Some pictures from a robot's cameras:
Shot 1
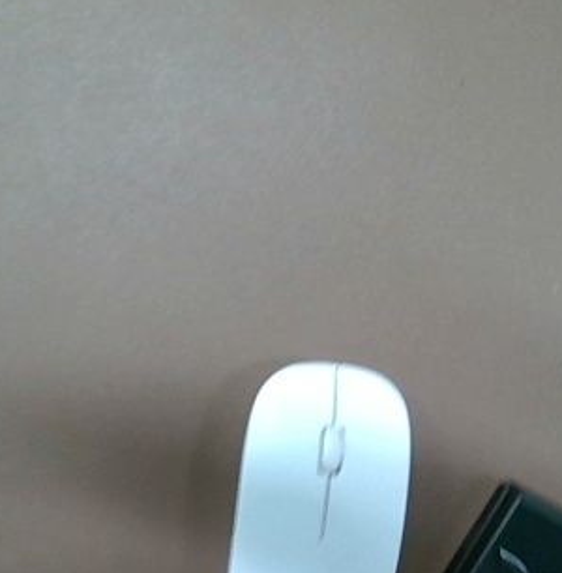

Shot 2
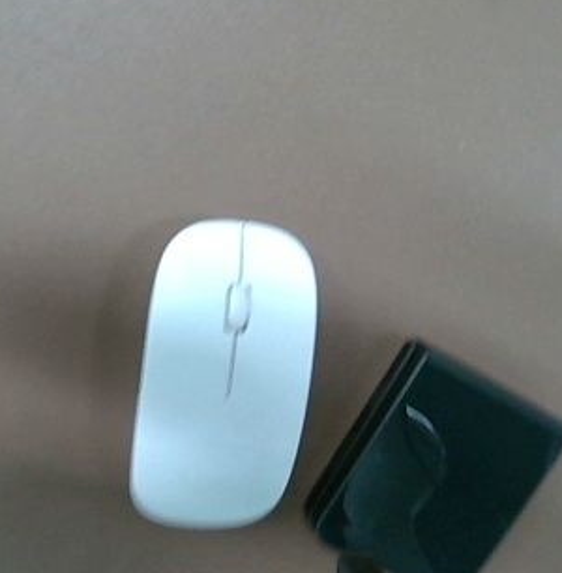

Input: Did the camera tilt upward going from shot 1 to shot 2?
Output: no
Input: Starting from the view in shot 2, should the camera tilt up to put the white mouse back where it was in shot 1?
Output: yes
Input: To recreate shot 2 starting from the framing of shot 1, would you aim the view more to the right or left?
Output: right
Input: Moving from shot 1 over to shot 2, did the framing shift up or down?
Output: down
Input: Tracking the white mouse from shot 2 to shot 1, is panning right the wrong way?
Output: no
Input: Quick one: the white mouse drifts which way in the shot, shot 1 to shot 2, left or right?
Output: left
